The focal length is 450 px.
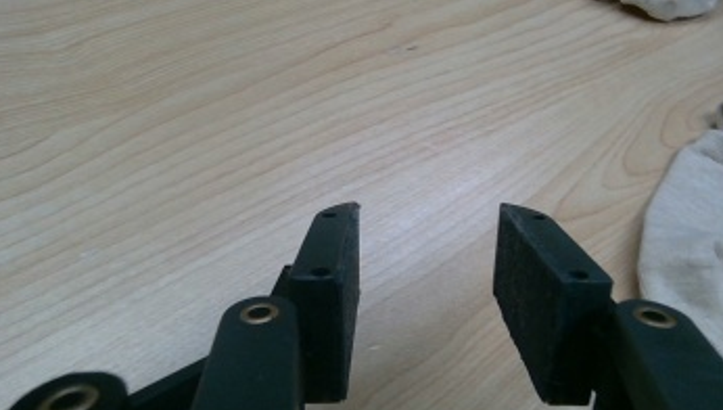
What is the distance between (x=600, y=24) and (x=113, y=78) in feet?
0.815

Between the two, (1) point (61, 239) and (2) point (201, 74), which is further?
(2) point (201, 74)

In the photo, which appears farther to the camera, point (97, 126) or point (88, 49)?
point (88, 49)

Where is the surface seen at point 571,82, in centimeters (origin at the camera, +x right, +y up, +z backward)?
(10.2, 5.9, -21.6)

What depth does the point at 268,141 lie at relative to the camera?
0.576 ft

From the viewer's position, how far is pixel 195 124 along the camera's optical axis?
178 millimetres

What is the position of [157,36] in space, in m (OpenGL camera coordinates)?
(-0.090, 0.075, -0.206)

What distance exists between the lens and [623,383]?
0.203 feet

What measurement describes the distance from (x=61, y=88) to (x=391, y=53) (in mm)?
138

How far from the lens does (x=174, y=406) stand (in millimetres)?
65

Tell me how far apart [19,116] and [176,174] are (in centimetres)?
6.5

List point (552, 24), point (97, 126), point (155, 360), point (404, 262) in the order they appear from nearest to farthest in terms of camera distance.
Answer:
point (155, 360) < point (404, 262) < point (97, 126) < point (552, 24)

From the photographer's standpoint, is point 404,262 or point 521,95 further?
point 521,95

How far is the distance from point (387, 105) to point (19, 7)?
0.169 meters

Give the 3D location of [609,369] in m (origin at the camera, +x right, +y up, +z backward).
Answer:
(0.039, -0.026, -0.069)

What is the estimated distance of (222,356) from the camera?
0.061 meters

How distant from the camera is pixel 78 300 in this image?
0.134 m

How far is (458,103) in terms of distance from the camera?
0.651ft

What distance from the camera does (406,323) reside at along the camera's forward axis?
0.138 m

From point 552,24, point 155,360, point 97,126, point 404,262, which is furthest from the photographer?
point 552,24

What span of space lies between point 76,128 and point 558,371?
0.585 feet

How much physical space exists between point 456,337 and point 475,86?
0.121 m

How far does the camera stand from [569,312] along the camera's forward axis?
0.234 ft
